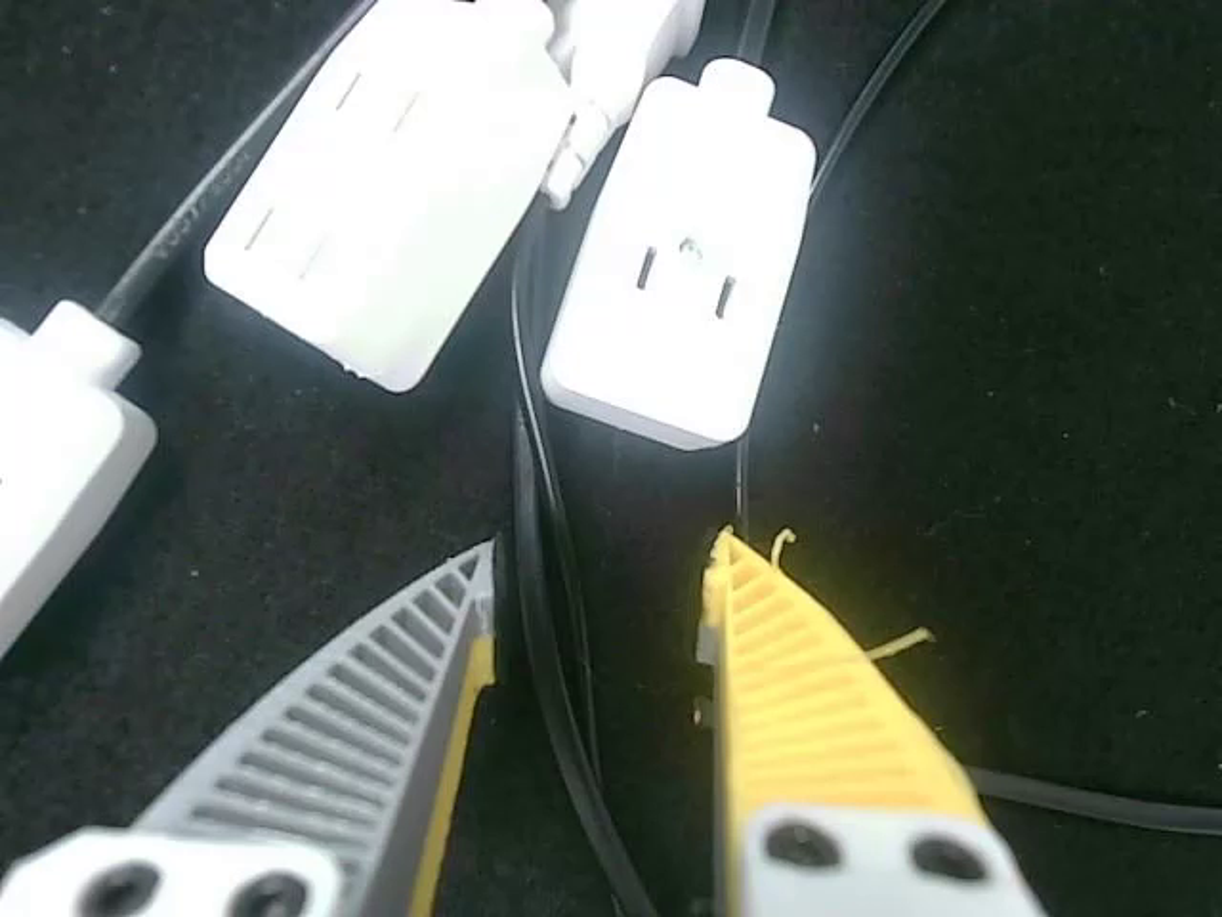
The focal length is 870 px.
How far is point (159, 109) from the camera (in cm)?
13.7
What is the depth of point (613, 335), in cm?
12.4
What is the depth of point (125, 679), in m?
0.132
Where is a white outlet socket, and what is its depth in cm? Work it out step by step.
Pixel: (667, 247)
Edges: (632, 431), (754, 67)
Size in the image = √((754 - 632)² + (431 - 67)²) = 384 px
Physical size ≈ 5.9 cm
Distance = focal length · physical size / size in the image = 870 · 5.9 / 384 = 13.4 cm
